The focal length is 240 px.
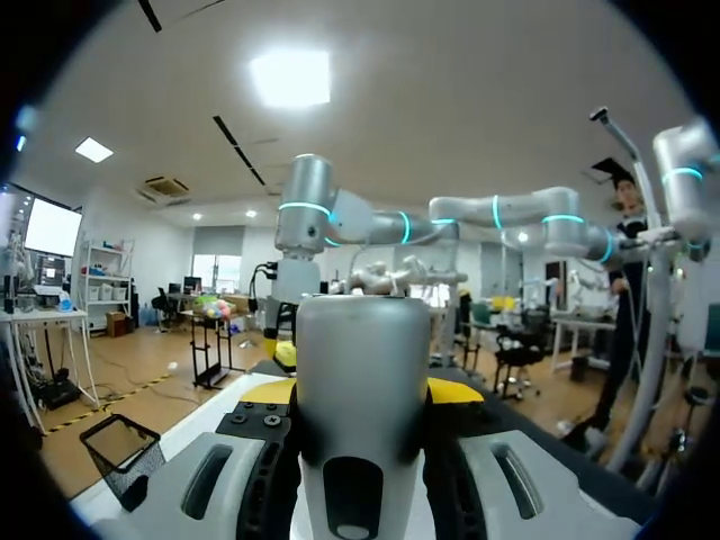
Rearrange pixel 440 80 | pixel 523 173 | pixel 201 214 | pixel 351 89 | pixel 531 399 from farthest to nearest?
1. pixel 201 214
2. pixel 523 173
3. pixel 531 399
4. pixel 351 89
5. pixel 440 80

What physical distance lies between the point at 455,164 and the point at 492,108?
1.12m

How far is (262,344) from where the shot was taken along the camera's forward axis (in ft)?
12.58

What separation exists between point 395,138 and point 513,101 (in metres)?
1.33

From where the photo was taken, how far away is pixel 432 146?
2.32 meters

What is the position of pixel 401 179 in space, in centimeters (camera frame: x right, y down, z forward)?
(50.9, -142.1, 319.5)

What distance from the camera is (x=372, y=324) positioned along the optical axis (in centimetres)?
7.2

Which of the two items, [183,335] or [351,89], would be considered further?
[183,335]

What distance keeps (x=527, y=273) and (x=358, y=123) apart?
4609mm

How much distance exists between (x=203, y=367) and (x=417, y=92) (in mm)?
3560

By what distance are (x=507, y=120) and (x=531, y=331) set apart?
6.963ft

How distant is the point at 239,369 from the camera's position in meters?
2.41

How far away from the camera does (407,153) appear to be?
8.296 feet

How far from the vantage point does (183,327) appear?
3.89 m

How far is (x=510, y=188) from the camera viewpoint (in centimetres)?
296.5

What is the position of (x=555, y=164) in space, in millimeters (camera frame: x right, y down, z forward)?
(2388, -1432, 2031)

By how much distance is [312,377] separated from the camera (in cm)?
7.4

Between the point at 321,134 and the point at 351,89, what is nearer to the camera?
the point at 351,89

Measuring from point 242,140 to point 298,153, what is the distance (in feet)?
2.39

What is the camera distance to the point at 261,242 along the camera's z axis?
470.1cm

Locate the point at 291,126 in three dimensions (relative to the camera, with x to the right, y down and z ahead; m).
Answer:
(-0.757, -1.562, 2.010)

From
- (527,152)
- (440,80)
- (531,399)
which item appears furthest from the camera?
(527,152)

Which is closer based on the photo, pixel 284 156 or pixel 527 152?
pixel 527 152
